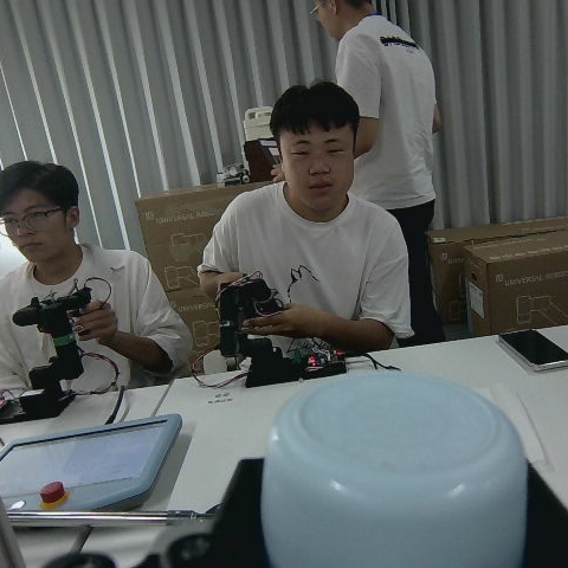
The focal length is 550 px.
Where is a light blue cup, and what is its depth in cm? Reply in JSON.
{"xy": [398, 470], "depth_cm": 10.4}
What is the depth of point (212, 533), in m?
0.128
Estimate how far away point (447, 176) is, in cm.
334.5
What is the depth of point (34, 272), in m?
1.427
